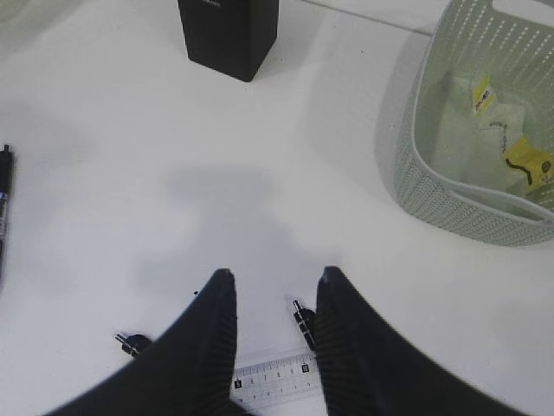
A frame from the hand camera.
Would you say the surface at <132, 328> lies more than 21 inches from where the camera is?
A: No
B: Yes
A: No

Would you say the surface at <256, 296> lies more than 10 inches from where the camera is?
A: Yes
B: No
A: Yes

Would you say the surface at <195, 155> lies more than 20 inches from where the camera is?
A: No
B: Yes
A: No

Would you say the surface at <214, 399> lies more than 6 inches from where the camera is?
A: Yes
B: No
B: No

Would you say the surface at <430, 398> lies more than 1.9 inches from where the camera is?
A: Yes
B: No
A: Yes

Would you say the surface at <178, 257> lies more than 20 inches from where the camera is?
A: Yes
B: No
B: No

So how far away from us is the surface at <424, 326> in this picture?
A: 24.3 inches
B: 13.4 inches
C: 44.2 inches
B: 13.4 inches

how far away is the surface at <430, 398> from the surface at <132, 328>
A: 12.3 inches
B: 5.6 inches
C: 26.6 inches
A: 12.3 inches

